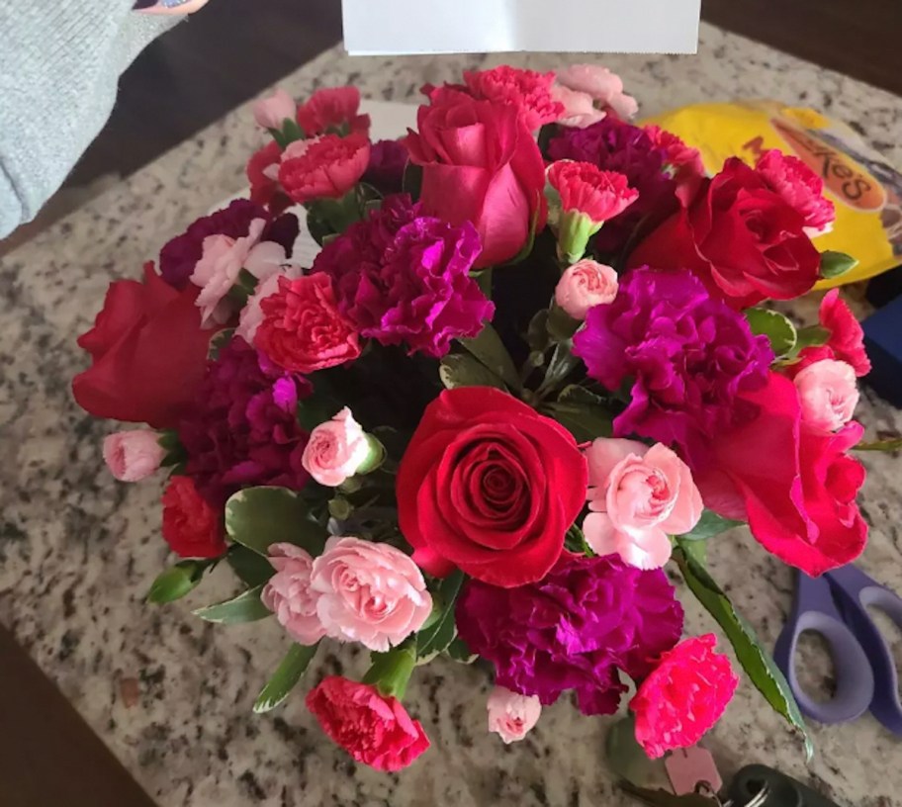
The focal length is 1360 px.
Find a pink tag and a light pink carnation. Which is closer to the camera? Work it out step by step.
Pink tag: pixel (692, 769), depth ≈ 57.0 cm
Light pink carnation: pixel (638, 500), depth ≈ 42.3 cm
Depths: 42.3 < 57.0
Answer: light pink carnation
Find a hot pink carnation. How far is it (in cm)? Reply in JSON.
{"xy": [367, 724], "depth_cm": 46.4}
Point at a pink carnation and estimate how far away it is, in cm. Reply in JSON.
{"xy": [682, 696], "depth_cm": 45.9}
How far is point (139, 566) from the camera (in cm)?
65.6
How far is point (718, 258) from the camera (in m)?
0.48
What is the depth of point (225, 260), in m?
0.51
